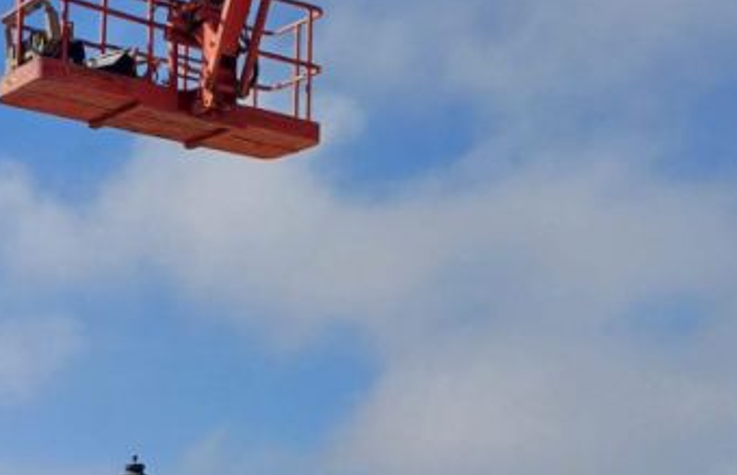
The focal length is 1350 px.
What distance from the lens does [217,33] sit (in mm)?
15669

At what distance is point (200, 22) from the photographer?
15.8m

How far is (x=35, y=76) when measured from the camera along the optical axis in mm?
13956

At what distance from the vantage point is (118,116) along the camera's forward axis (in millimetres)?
14933

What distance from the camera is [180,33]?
15.8 m

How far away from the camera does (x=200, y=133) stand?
15.5 meters

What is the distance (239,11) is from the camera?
51.4ft

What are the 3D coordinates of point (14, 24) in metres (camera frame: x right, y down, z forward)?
(-3.90, -2.34, 14.74)

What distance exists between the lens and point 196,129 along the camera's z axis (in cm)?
1546

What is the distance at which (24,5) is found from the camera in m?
14.7

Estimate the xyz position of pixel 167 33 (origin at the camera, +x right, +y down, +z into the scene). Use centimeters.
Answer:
(-234, -237, 1572)
